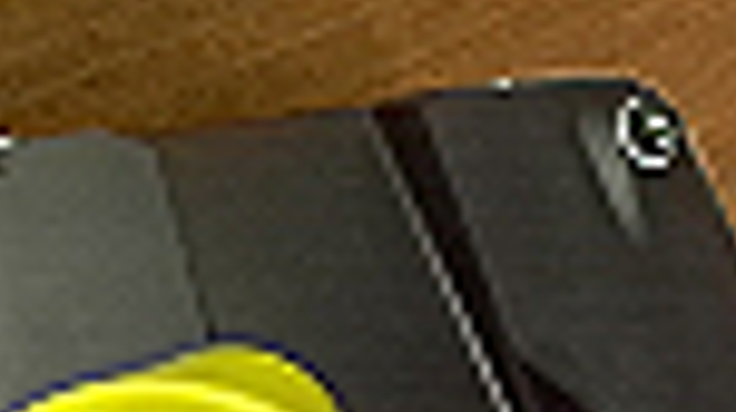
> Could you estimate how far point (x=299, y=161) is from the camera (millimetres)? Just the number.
607
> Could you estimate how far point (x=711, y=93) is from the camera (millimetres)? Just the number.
1205
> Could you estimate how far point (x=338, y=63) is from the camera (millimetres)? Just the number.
942
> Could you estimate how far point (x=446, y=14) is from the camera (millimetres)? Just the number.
1028
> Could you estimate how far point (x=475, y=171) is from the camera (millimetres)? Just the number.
611
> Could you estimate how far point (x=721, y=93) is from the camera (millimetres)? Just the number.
1212
